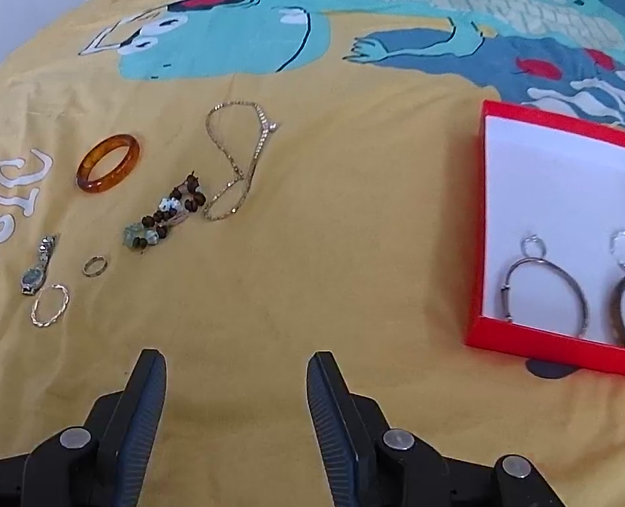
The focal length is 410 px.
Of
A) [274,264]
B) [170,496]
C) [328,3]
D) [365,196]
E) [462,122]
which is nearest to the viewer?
[170,496]

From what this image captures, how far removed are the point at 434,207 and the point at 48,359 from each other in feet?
0.984

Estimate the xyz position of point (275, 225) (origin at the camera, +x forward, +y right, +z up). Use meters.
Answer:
(0.297, -0.027, 0.020)

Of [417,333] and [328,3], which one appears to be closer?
[417,333]

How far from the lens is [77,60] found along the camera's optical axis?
0.570 m

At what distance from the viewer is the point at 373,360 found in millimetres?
229

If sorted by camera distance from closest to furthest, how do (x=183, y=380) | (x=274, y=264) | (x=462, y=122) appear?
(x=183, y=380)
(x=274, y=264)
(x=462, y=122)

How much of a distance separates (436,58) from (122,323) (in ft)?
1.399

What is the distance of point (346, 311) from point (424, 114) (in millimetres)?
212

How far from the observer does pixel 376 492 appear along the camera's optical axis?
64 mm

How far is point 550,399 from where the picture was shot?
0.200 metres

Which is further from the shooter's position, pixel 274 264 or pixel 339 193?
pixel 339 193

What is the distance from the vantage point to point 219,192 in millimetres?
324

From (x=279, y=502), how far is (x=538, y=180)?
300mm

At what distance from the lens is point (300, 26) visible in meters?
0.518

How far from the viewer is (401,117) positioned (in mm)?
357

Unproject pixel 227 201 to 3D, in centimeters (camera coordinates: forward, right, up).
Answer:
(31.6, -6.6, 4.1)

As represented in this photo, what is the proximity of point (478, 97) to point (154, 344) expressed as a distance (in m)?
0.367

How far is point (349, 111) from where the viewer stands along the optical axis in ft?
1.224

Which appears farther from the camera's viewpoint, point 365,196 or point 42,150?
point 42,150

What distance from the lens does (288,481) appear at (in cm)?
18.9

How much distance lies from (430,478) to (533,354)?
0.605 feet

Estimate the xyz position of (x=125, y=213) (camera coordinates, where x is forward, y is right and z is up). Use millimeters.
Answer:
(322, -158, 35)
